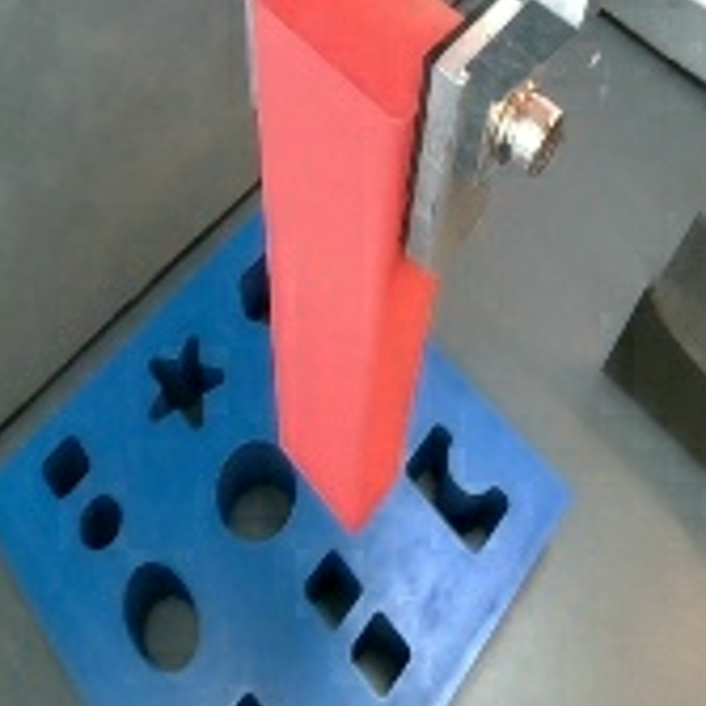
Depth-wise, of the surface at [14, 500] and the red block seen at [340, 230], the nearer is the red block seen at [340, 230].
The surface at [99, 399] lies at roughly 0.38 metres from the camera.
In terms of distance to the camera, between the surface at [344, 221] and the surface at [484, 670] the larger belongs to the surface at [484, 670].
The surface at [319, 632] sits 0.34 metres from the camera.
The surface at [306, 27] has a depth from the camera of 0.13 metres.
From where the picture was taken, the surface at [644, 365] is about 0.43 metres away.
The surface at [644, 365] lies at a distance from the red block seen at [340, 230] of about 0.34 metres.
